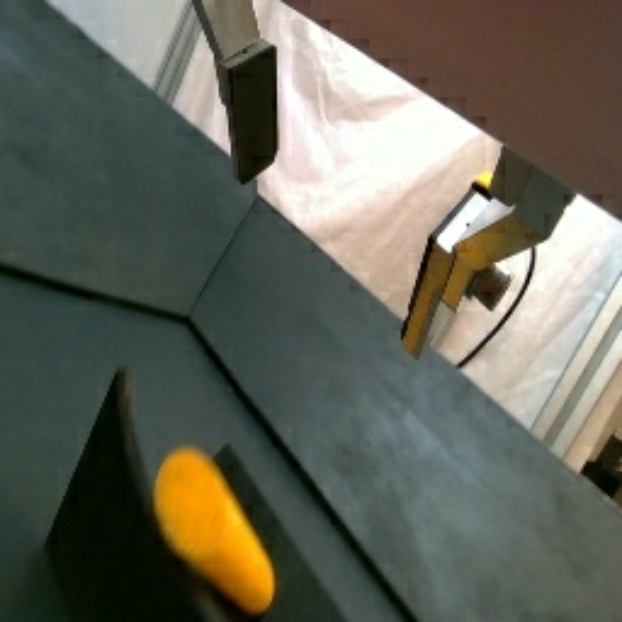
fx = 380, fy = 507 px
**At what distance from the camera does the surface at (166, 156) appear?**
46.6 centimetres

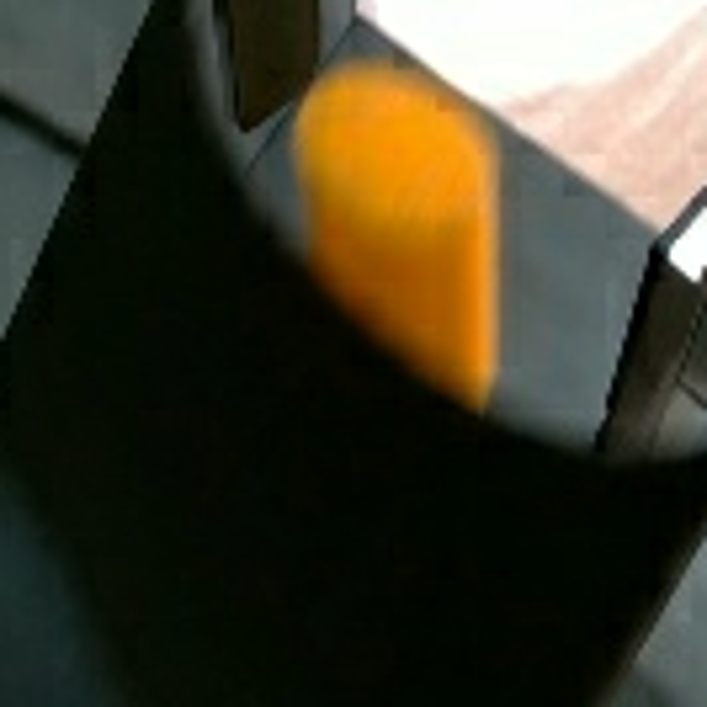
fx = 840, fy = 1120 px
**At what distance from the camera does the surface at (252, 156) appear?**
49.9 centimetres

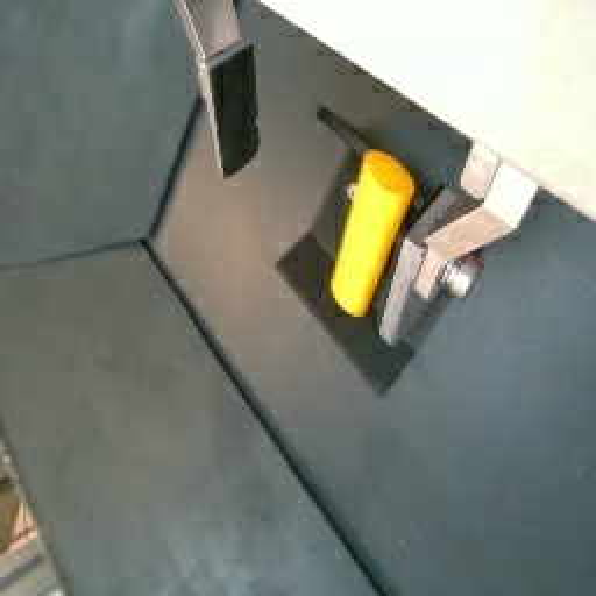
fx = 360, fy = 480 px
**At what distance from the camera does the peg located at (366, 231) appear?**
23.6 centimetres

